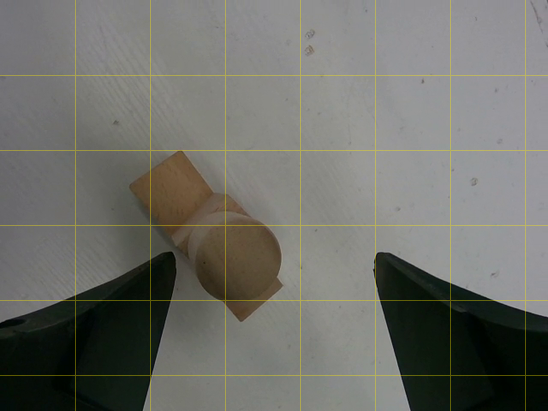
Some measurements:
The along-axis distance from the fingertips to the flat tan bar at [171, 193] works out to 1.2 inches.
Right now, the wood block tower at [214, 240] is 1.9 inches from the gripper tips.
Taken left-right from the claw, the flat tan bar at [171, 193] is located 2.1 inches to the left.
